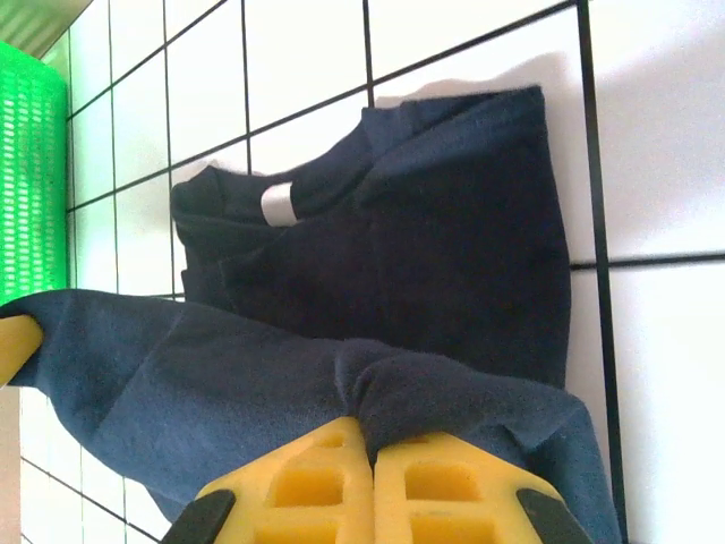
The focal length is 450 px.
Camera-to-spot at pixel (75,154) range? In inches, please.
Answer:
19 inches
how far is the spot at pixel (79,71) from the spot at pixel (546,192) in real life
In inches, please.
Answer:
20 inches
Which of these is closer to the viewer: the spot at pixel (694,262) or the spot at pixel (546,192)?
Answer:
The spot at pixel (694,262)
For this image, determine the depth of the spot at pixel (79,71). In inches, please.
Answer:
18 inches
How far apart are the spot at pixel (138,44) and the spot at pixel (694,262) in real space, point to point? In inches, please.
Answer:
17 inches
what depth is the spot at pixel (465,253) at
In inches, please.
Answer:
7 inches
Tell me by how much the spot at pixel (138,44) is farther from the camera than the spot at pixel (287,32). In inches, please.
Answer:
5 inches
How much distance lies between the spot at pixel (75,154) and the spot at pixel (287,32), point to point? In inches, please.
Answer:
13 inches
